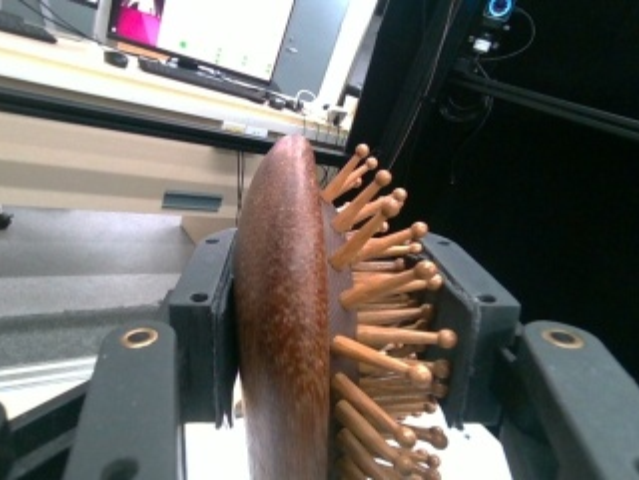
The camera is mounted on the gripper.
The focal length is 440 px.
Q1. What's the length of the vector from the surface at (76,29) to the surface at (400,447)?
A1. A string stretched from the surface at (76,29) to the surface at (400,447) would measure 177.4 cm.

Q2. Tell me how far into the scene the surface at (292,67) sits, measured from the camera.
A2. Along the camera's viewing axis, the surface at (292,67) is 420.2 cm out.

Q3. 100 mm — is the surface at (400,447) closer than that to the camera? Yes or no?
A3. Yes

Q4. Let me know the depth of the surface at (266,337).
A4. Looking through the camera, the surface at (266,337) is about 7.5 cm away.

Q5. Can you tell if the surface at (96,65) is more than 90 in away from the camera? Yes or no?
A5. No

